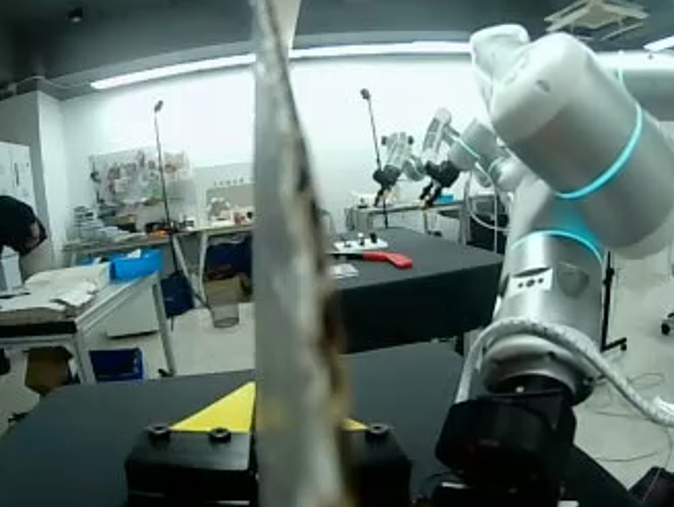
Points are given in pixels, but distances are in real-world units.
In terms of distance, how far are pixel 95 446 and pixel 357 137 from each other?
15.060 ft

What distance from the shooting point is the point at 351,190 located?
4749 millimetres

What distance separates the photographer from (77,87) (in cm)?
404.0

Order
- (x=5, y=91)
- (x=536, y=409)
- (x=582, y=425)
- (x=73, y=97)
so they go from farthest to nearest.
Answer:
(x=73, y=97), (x=5, y=91), (x=582, y=425), (x=536, y=409)

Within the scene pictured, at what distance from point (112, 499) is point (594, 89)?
1.844 feet

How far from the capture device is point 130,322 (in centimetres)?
332.2

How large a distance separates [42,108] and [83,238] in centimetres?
151.7

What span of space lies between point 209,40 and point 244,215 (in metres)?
1.905

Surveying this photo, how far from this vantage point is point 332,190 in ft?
15.479

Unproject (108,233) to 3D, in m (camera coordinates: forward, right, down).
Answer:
(3.999, -2.327, -0.189)

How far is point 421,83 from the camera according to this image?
484.5 centimetres

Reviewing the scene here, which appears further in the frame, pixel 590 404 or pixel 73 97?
pixel 73 97

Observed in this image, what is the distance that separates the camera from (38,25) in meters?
3.401

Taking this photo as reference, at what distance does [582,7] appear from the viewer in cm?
295.1

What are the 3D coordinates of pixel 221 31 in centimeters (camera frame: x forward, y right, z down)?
(398.3, -113.7, -231.7)

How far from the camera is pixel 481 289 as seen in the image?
4.036 ft

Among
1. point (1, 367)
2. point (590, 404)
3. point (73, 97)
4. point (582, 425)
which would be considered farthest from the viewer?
point (73, 97)

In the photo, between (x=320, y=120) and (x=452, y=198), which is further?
(x=320, y=120)

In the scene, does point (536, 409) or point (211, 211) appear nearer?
point (536, 409)

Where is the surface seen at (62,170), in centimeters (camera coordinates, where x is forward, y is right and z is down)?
(407.1, -302.5, -92.7)

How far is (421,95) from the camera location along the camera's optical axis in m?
4.852

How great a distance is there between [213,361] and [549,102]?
272.3 centimetres

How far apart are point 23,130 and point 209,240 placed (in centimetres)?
236.6
